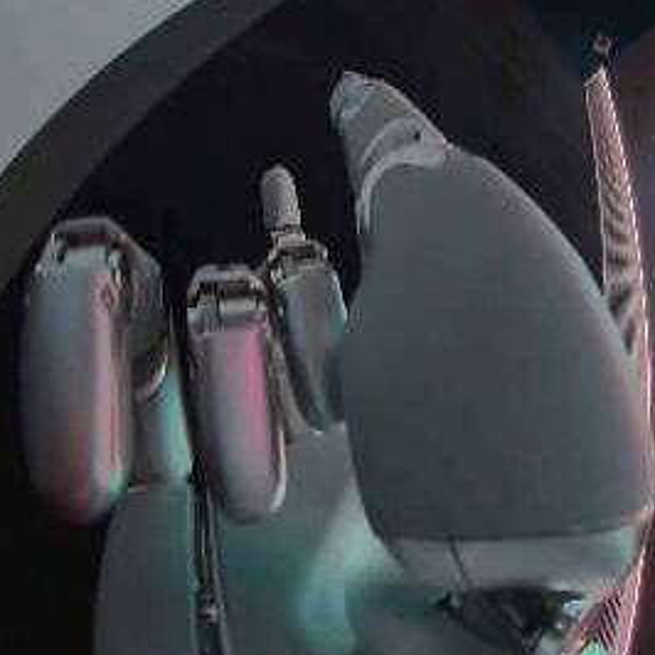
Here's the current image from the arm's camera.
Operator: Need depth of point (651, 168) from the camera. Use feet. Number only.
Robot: 3.9
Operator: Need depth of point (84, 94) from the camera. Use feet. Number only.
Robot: 0.7
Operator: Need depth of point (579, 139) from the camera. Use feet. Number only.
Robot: 5.0
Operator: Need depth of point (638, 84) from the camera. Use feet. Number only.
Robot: 4.4
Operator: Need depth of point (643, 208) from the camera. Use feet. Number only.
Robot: 3.9
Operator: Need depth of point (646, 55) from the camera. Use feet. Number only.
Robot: 4.3
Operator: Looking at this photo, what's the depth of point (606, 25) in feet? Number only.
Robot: 4.8
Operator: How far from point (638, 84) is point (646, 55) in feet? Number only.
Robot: 1.0
